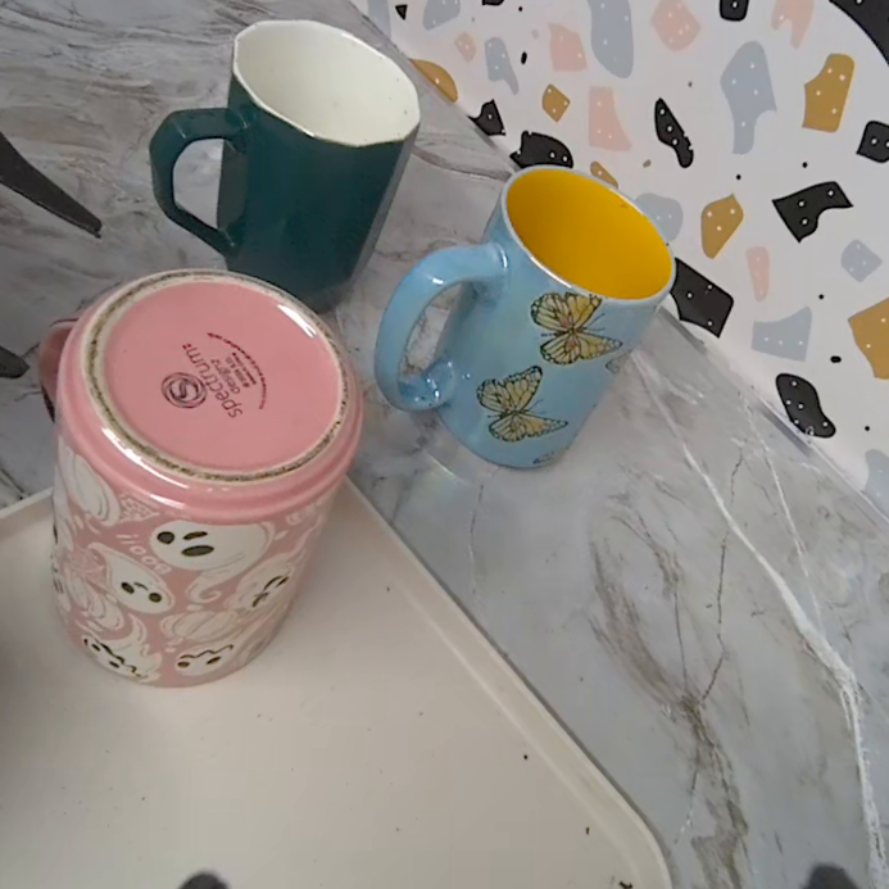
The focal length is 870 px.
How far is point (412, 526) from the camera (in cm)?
39.5
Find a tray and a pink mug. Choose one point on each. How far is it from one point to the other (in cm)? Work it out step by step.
Tray: pixel (438, 860), depth ≈ 31.0 cm
Pink mug: pixel (198, 384), depth ≈ 25.1 cm
Difference across the image ≈ 16.9 cm
Depth difference = 31.0 − 25.1 = 5.9 cm
Total distance = √(difference across the image² + depth difference²) = √(16.9² + 5.9²) = 17.9 cm
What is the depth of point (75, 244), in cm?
41.9
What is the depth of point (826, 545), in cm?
49.6
